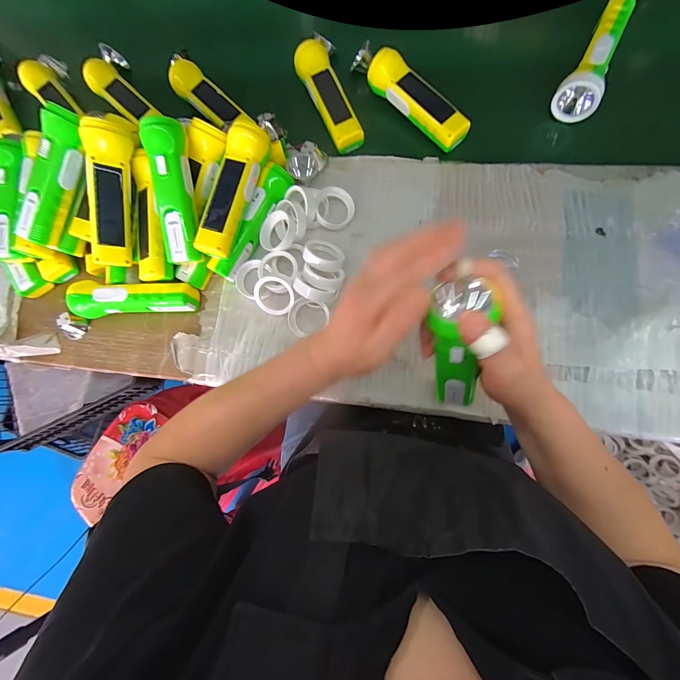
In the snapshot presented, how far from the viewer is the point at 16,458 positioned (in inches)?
54.79

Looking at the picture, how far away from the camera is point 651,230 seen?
355 millimetres

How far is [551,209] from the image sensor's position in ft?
1.262

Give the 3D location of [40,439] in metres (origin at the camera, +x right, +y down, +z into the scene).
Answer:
(-0.958, 0.318, 0.997)

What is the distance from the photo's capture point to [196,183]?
390 mm

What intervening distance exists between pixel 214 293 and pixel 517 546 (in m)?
0.422

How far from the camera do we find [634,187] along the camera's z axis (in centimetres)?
37.0

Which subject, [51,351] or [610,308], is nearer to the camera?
[610,308]

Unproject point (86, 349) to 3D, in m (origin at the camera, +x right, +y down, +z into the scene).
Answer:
(-0.360, 0.014, 0.442)

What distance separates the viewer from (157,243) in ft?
1.268

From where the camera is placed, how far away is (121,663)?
0.435 feet

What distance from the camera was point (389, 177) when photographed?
1.374ft

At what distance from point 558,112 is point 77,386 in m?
1.389

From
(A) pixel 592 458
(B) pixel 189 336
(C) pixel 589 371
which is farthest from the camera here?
(B) pixel 189 336

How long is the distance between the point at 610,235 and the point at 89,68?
2.422 ft

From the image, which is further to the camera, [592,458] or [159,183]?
[159,183]

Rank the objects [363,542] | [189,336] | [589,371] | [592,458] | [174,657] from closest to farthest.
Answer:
[174,657], [363,542], [592,458], [589,371], [189,336]

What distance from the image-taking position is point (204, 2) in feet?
1.834

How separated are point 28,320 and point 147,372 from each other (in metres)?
0.217

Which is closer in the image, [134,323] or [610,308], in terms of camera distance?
[610,308]

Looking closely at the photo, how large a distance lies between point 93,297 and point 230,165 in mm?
245

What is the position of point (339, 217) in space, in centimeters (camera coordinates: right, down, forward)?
(-0.1, -16.7, 42.4)

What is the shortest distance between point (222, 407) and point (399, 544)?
7.54 inches
